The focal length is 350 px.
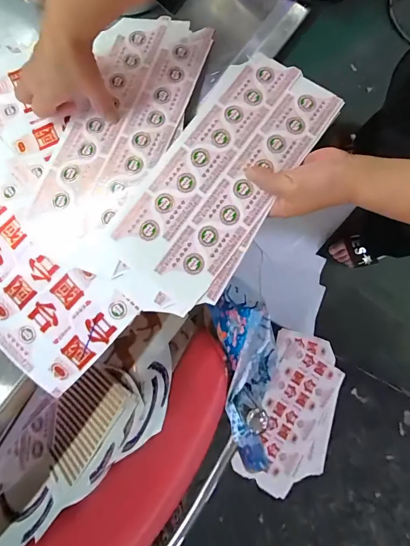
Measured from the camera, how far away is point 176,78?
0.384m

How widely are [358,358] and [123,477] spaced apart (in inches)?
27.46

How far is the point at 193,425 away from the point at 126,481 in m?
0.138

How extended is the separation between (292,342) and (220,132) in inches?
28.13

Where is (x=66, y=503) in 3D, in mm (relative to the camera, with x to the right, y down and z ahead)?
(-175, 273, 554)

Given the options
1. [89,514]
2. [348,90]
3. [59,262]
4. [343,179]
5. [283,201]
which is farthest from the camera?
[348,90]

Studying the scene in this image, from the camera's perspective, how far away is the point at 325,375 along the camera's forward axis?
96.9 centimetres

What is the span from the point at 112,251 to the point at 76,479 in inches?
13.49

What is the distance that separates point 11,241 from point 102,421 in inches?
11.52

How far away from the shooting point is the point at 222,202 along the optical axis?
0.373 meters

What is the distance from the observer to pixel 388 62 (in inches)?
36.84

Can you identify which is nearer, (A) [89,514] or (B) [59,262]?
(B) [59,262]

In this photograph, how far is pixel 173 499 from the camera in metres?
0.405

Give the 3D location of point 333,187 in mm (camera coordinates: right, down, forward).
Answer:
(127, -89, 322)

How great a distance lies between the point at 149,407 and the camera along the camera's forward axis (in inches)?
21.08

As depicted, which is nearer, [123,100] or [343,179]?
[343,179]

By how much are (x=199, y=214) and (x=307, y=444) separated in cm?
79.9

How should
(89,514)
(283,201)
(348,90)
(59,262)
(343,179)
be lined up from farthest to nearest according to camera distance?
(348,90) > (89,514) > (59,262) > (283,201) > (343,179)

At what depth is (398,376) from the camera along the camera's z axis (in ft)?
3.199

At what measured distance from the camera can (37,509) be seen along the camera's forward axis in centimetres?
57.6

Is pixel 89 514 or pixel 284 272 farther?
pixel 284 272

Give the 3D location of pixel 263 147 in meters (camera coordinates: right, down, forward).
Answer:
(0.068, -0.148, 0.364)

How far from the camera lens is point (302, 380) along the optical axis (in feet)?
3.192
